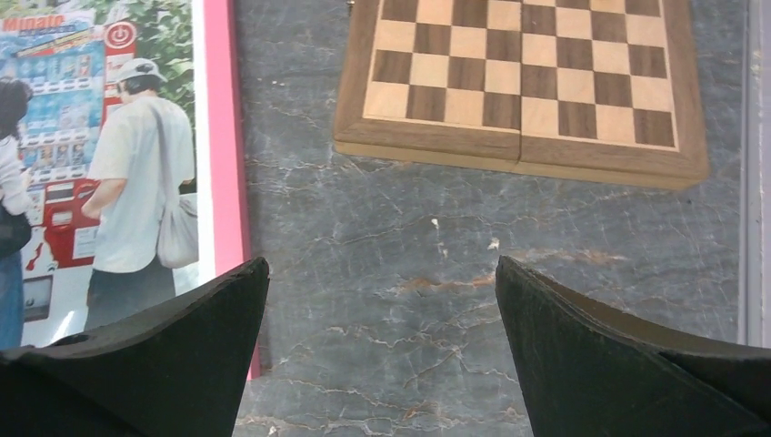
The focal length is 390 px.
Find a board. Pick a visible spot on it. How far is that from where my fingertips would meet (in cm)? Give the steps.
Where the fingertips would meet: pixel (380, 265), depth ≈ 14.9 cm
Board: pixel (528, 86), depth ≈ 30.9 cm
Ahead = object depth - fingertip depth = 30.9 - 14.9 = 16.0 cm
Right of the fingertips ≈ 11.6 cm
Down from the fingertips ≈ -12.2 cm
Distance = sqrt(ahead^2 + right^2 + down^2) = sqrt(16.0^2 + 11.6^2 + (-12.2)^2) = 23.2 cm
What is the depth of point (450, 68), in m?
0.314
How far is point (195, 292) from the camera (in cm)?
10.6
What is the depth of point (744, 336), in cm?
28.3
